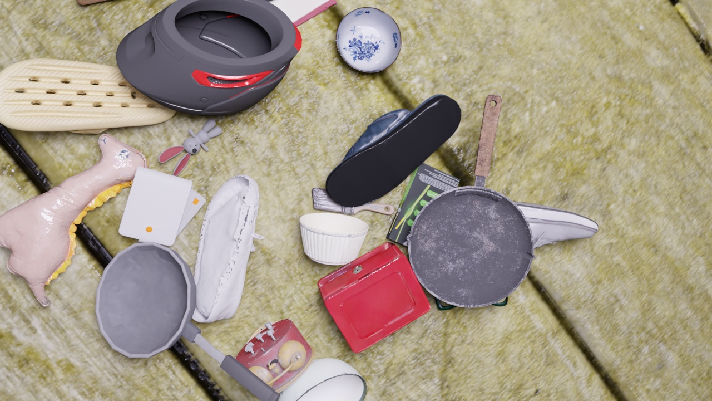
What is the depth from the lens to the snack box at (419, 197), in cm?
91.6
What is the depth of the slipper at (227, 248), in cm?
84.3
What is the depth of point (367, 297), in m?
0.805
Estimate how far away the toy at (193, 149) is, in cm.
85.4
